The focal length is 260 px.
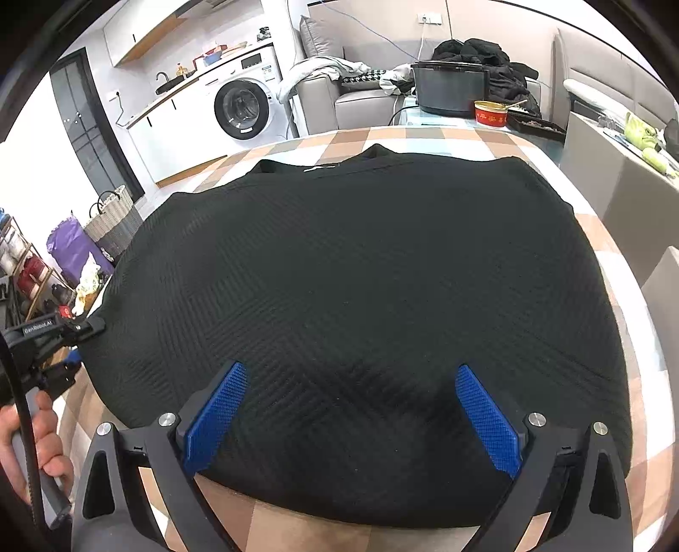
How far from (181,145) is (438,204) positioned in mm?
2895

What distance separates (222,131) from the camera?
70.13 inches

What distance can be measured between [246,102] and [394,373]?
2.253 m

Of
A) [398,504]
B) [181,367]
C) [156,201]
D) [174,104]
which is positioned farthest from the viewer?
[156,201]

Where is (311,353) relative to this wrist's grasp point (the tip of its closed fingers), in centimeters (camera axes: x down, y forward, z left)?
(-0.1, 1.9, 2.3)

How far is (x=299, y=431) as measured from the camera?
11.9 centimetres

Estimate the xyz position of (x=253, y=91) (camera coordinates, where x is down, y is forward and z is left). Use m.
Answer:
(-1.466, 1.391, 0.699)

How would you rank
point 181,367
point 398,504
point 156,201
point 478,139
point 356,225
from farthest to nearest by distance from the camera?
point 156,201 > point 478,139 > point 356,225 > point 181,367 > point 398,504

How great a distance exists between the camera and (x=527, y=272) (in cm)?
17.4

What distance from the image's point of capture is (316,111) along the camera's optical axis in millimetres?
1362

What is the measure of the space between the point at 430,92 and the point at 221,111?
1738 millimetres

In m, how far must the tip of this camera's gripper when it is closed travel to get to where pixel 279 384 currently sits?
0.045

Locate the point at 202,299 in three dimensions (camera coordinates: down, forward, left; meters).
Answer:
(0.007, 0.192, 0.122)

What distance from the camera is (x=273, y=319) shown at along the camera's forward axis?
169 millimetres

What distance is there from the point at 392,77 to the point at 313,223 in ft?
5.120

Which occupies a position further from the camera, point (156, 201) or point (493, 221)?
point (156, 201)

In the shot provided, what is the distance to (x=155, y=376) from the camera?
0.504 feet

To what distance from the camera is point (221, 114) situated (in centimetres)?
159.2

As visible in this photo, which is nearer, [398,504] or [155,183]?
[398,504]

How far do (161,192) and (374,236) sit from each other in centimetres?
335.5

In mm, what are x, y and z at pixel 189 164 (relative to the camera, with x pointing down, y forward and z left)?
(-1351, 2143, 1696)

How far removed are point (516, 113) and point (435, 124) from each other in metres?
0.362

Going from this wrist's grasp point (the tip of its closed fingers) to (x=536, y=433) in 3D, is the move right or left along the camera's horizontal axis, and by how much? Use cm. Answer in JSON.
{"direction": "right", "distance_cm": 5.7}

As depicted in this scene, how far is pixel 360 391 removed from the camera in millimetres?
128

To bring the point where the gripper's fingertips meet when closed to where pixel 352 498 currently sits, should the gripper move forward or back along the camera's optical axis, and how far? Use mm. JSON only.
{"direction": "back", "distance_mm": 28}

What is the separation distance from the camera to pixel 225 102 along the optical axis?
1524mm
